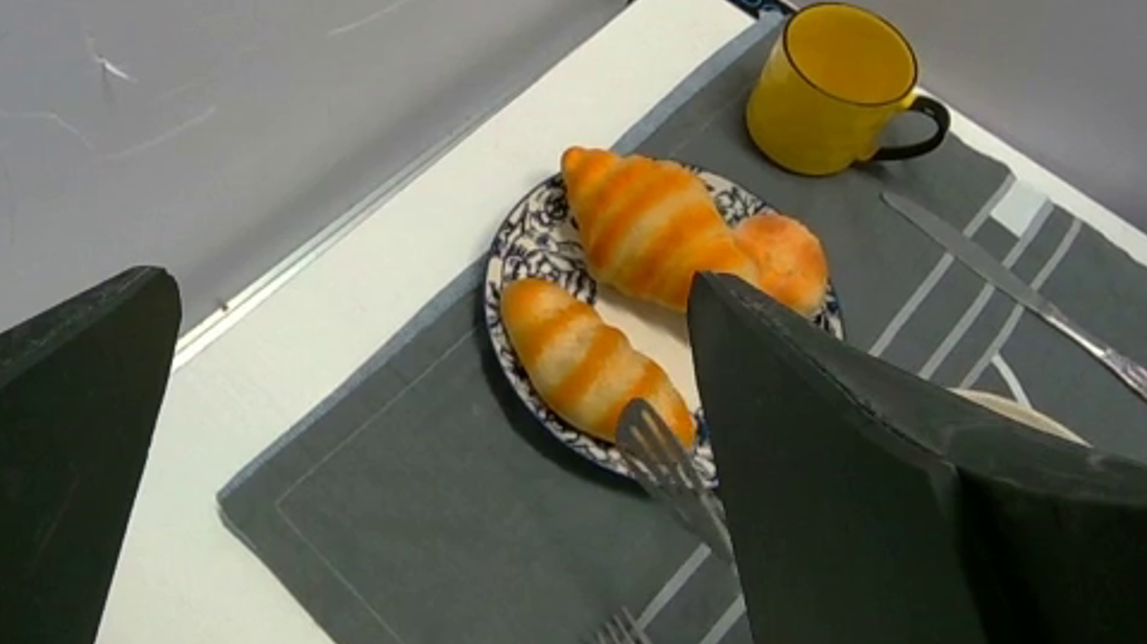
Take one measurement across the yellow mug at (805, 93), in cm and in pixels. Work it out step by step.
Actual size ≈ 11.0 cm
Opposite edges: (745, 109), (917, 65)
Apparent size = √((917 - 745)² + (109 - 65)²) = 178 px
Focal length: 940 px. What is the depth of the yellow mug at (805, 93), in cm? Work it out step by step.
Distance from the camera = focal length × actual size / apparent size = 940 × 11.0 / 178 = 58.1 cm
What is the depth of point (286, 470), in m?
0.50
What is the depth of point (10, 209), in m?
0.40
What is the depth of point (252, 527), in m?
0.48
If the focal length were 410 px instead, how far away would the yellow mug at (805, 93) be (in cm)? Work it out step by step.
Distance from the camera = focal length × actual size / apparent size = 410 × 11.0 / 178 = 25.3 cm
